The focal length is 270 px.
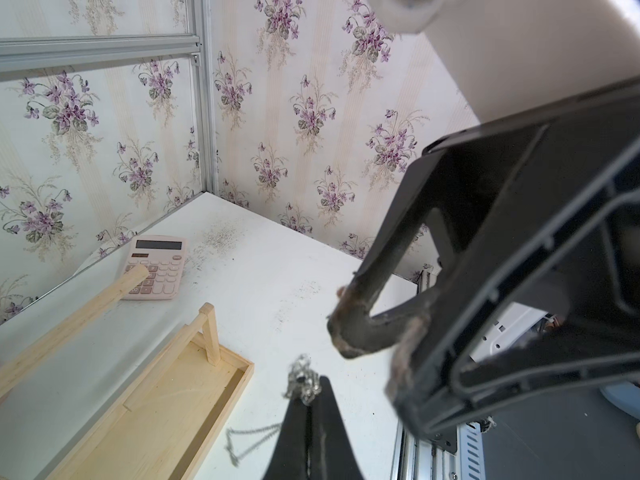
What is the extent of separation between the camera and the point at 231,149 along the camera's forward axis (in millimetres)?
819

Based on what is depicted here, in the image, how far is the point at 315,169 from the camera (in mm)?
759

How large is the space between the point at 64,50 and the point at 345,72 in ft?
1.689

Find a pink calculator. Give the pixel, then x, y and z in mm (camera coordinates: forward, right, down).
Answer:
(157, 266), at (590, -363, 54)

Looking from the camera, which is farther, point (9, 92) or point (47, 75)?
point (47, 75)

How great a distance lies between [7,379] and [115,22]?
1.930ft

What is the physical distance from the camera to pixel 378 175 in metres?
0.703

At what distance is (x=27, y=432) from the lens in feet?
1.223

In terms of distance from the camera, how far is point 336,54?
59.7 centimetres

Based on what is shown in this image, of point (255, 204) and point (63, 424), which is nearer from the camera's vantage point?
point (63, 424)

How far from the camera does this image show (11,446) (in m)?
0.360

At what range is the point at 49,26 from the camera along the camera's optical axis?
16.37 inches

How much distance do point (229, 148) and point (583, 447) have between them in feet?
3.412

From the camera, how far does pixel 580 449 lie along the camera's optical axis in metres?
0.517

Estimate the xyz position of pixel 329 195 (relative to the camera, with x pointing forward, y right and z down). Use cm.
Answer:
(78.2, 2.7, -12.3)

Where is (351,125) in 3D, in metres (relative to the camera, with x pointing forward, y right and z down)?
(0.664, 0.077, -0.266)

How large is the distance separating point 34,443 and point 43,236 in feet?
1.100

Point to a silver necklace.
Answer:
(302, 380)
